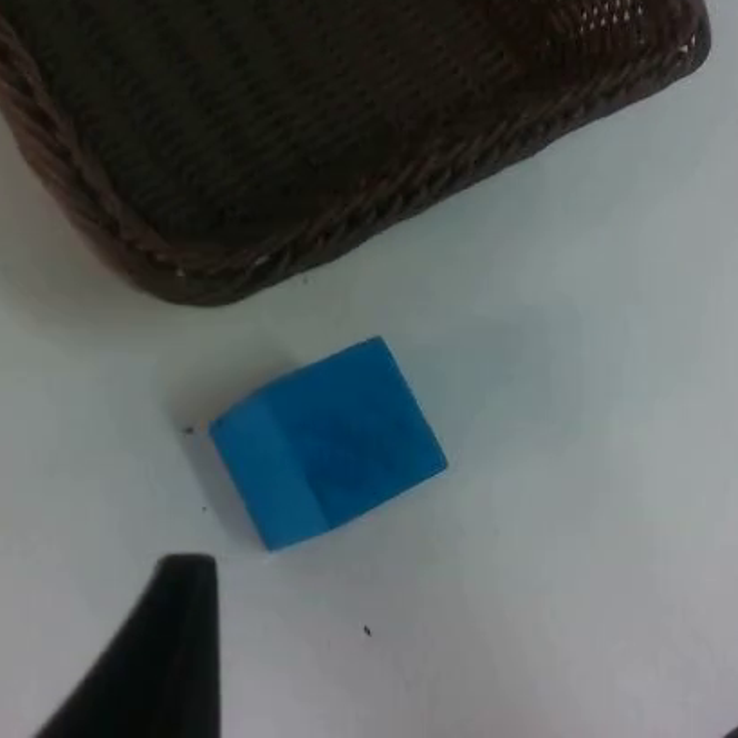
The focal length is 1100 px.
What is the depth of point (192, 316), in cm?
39.1
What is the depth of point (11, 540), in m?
0.343
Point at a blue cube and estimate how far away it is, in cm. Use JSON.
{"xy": [329, 442], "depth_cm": 33.7}
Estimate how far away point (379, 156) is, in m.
0.416
